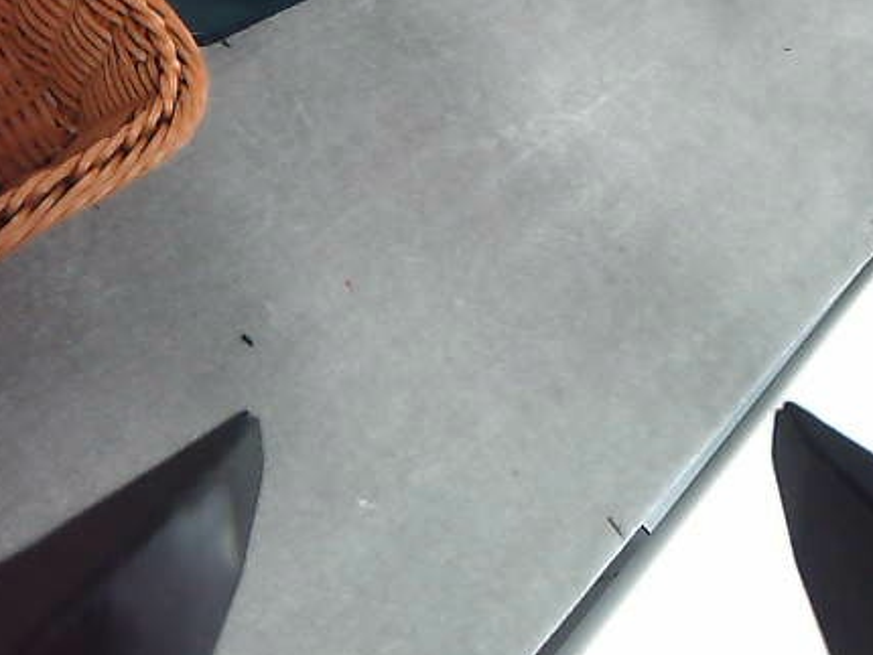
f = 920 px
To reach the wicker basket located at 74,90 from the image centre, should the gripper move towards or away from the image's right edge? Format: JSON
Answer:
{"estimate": "away from"}
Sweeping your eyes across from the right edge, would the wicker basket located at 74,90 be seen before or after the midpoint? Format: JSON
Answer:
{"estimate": "after"}
